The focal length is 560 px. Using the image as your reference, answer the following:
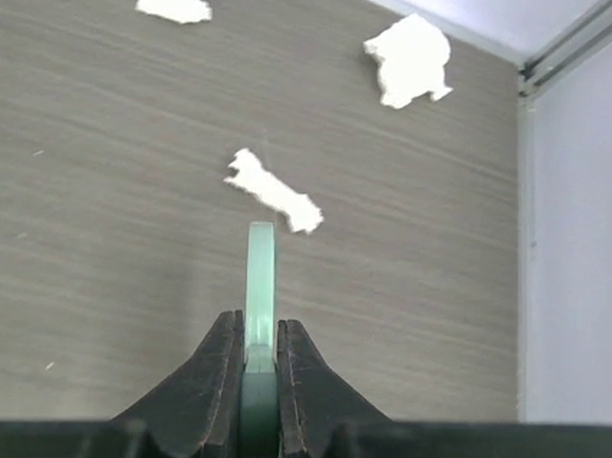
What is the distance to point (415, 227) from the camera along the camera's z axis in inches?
19.62

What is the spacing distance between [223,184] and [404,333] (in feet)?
0.616

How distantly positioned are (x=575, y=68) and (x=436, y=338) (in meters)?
0.349

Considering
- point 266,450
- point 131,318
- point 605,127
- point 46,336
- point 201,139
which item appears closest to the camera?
point 266,450

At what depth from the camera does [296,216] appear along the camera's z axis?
441 millimetres

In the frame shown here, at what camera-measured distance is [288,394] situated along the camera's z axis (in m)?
0.090

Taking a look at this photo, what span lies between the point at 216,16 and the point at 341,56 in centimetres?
12.0

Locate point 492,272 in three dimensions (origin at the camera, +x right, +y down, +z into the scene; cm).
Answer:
(16.6, 3.9, 51.4)

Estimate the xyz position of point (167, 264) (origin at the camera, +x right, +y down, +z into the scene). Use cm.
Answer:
(-10.0, 2.6, 40.0)

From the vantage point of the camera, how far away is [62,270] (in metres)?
0.370

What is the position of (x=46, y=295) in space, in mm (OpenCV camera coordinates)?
(-172, 44, 361)

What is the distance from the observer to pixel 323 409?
3.24 inches

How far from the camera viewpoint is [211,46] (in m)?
0.482

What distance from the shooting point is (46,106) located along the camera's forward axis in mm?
406

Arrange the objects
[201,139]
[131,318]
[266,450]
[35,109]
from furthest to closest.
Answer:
1. [201,139]
2. [35,109]
3. [131,318]
4. [266,450]

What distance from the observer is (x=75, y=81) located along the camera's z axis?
422 mm

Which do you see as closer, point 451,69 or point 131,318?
point 131,318

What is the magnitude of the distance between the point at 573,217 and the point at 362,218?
219 mm

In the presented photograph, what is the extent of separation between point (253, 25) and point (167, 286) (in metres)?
0.254

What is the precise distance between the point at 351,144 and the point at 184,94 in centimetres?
15.0

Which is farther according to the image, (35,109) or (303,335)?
(35,109)

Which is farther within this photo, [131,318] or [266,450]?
[131,318]

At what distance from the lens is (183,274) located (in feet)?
1.319
